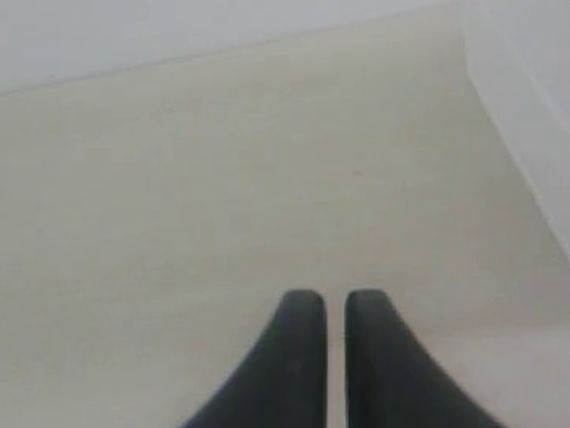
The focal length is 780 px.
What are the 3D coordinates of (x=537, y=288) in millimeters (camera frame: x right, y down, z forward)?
(117, 35, 358)

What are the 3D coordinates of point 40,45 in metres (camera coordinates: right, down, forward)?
(-0.194, -0.135, 0.634)

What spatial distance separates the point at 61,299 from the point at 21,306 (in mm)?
21

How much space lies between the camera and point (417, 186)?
1.454 feet

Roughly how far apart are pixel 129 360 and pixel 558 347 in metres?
0.194

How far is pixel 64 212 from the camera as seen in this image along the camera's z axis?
0.494 metres

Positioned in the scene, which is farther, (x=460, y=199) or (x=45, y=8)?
(x=45, y=8)

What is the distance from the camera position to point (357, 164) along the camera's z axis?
18.68 inches

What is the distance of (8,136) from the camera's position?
0.598 m

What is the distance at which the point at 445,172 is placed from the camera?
449 millimetres

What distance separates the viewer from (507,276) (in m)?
0.371

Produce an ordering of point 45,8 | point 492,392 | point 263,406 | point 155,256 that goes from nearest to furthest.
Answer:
point 263,406 → point 492,392 → point 155,256 → point 45,8

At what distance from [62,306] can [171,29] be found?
0.287m

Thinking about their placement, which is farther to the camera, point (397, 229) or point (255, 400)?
point (397, 229)

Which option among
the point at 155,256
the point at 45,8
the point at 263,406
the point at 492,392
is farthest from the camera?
the point at 45,8

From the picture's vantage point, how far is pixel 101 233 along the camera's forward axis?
46.8 centimetres

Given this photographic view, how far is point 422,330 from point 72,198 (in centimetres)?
25.7

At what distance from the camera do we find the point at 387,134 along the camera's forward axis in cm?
49.7

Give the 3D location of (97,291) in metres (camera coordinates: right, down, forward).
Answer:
(-0.098, 0.041, 0.425)

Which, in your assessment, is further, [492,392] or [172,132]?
[172,132]

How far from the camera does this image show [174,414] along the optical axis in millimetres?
344

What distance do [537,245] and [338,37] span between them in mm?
305

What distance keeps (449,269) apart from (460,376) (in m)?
0.070
